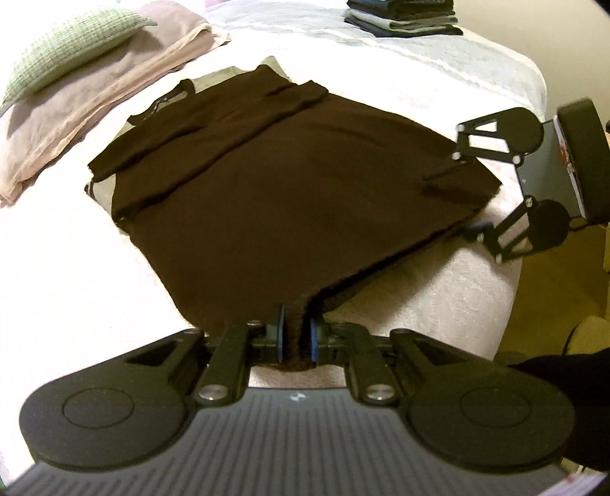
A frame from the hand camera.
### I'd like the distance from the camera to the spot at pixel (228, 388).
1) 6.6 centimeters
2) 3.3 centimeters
1

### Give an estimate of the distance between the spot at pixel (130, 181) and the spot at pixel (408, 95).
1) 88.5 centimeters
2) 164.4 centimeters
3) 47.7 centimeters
3

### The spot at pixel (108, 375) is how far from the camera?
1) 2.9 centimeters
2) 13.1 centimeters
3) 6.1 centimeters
3

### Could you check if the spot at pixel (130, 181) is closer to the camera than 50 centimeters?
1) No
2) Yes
2

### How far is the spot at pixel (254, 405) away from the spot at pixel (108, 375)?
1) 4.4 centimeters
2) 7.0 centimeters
1

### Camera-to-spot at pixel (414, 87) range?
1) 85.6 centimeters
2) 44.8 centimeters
2

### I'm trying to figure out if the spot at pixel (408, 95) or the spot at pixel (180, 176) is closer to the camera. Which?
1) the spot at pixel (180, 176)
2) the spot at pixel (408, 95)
1

